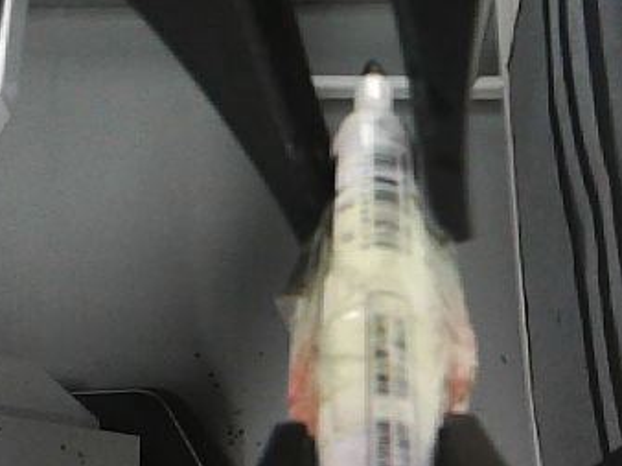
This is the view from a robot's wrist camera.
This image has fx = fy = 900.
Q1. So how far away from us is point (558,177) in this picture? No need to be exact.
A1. Approximately 565 millimetres.

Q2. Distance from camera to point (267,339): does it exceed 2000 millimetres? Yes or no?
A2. No.

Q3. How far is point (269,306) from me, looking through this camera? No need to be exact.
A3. Approximately 1172 millimetres.

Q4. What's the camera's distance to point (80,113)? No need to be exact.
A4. Approximately 1296 millimetres.

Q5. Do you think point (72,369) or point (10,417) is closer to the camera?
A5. Point (10,417).

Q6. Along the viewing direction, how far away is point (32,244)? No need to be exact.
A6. Approximately 1219 millimetres.

